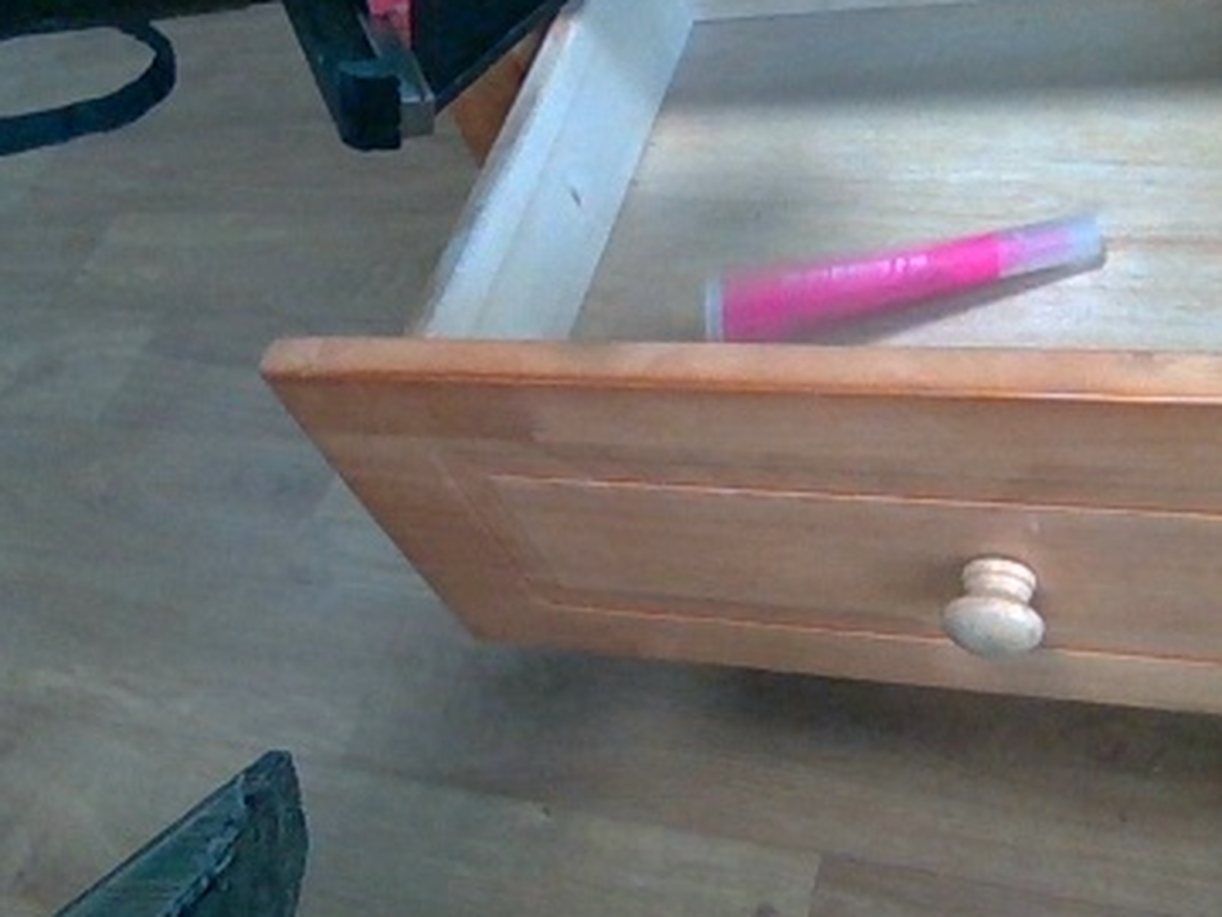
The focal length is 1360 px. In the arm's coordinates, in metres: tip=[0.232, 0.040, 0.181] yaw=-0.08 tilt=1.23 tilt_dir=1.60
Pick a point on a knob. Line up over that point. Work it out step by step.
Knob: pixel (992, 616)
Spot straight below the gripper: below the image
Offset right in the image ≈ 0.006 m
Offset up in the image ≈ 0.136 m
Image right, in the arm's axes = (cos(yaw), sin(yaw)) = (cos(-0.08), sin(-0.08)) = (0.997, -0.080)
Image up, in the arm's axes = (-sin(yaw), cos(yaw)) = (0.080, 0.997)
Move = offset right × image right + offset up × image up = 0.006 × (0.997, -0.080) + 0.136 × (0.080, 0.997) = (0.017, 0.135) m
New position = tip + move = (0.232, 0.040) + (0.017, 0.135) = (0.249, 0.175) m
Length of the move = √(0.017² + 0.135²) = 0.136 m
Already lined up (within 0.02 m)? 0.136 ≥ 0.02, so no
